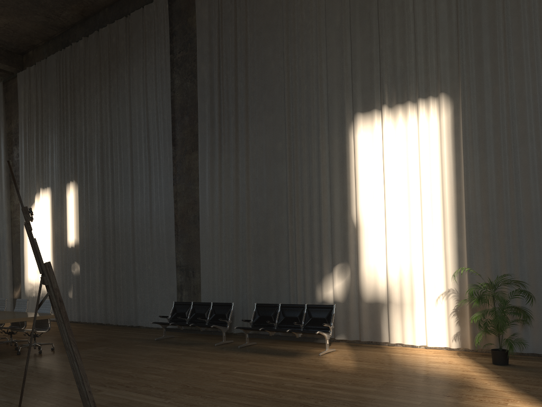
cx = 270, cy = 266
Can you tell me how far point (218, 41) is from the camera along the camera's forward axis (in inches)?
430

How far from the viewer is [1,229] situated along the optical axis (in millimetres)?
17060

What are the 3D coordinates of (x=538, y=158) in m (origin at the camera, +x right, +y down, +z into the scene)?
(4.13, -1.67, 7.20)

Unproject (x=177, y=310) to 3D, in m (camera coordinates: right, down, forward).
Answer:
(-2.16, 1.02, 10.70)

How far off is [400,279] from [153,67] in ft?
28.3

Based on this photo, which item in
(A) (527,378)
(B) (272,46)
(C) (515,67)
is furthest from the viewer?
(B) (272,46)

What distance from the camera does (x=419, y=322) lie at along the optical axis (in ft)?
27.1

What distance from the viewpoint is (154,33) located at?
40.2ft

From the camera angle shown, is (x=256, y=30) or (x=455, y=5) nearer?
(x=455, y=5)

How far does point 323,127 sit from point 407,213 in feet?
8.26

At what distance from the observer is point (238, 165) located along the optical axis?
10.7 m

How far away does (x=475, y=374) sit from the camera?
626 cm

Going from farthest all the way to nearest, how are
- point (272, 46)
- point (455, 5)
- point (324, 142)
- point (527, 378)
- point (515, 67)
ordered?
1. point (272, 46)
2. point (324, 142)
3. point (455, 5)
4. point (515, 67)
5. point (527, 378)

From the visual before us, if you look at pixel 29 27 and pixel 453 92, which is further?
pixel 29 27

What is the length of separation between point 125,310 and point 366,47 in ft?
29.6

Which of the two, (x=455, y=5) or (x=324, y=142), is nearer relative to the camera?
(x=455, y=5)

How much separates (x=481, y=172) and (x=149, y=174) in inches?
325

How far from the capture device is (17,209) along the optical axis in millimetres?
16754

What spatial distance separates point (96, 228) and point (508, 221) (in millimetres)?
11016

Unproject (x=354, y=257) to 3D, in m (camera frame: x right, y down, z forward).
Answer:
(1.62, -0.18, 9.03)

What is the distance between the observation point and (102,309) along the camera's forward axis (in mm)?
13476

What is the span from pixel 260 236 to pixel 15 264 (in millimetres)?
11231

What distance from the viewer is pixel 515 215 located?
289 inches
